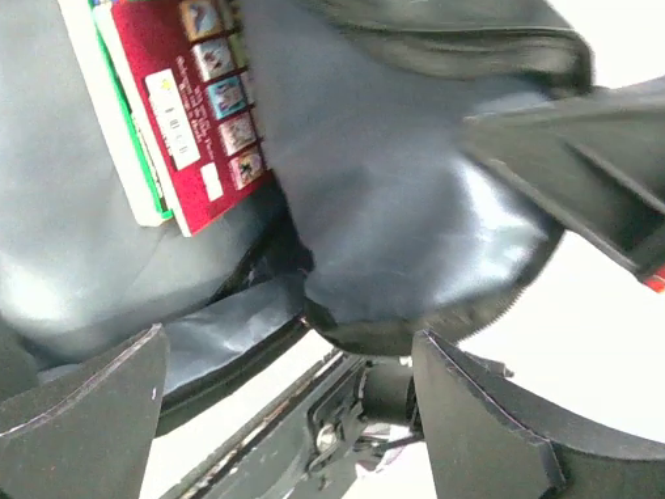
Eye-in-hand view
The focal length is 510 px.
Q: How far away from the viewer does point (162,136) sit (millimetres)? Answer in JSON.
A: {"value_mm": 293}
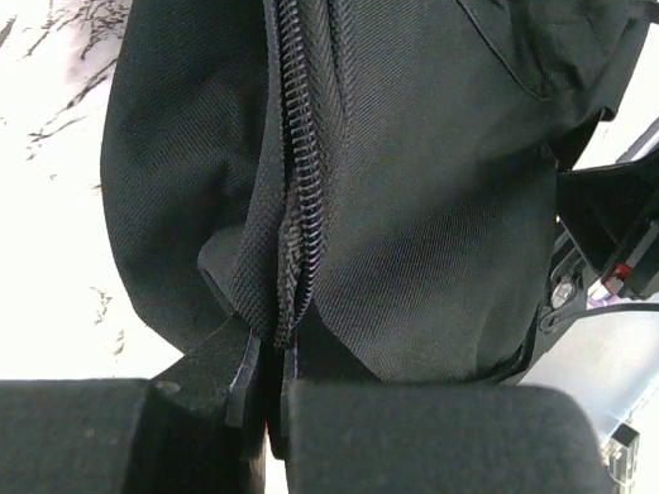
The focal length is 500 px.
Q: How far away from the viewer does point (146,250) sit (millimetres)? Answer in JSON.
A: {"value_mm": 163}
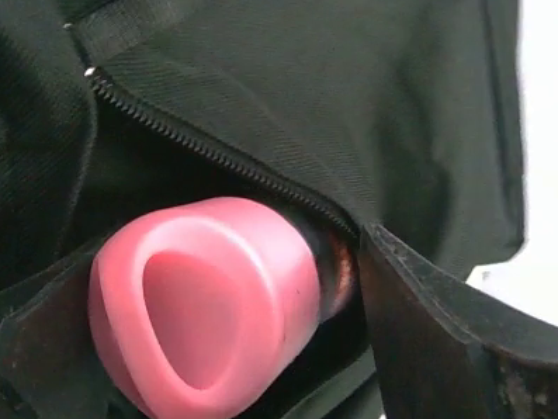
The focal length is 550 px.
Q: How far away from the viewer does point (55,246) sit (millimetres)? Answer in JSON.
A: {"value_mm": 125}
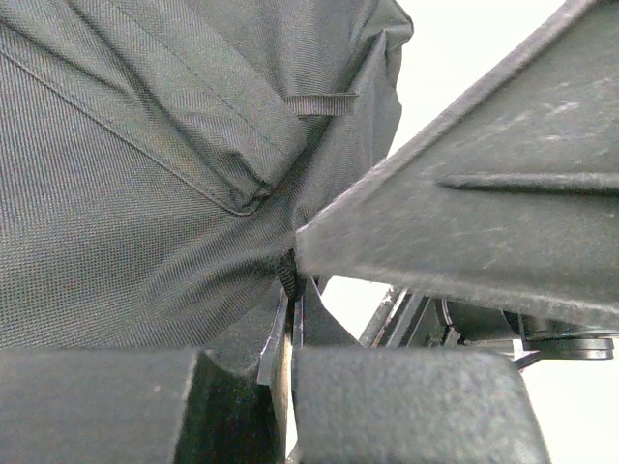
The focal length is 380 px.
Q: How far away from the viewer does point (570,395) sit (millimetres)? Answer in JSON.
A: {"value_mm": 417}
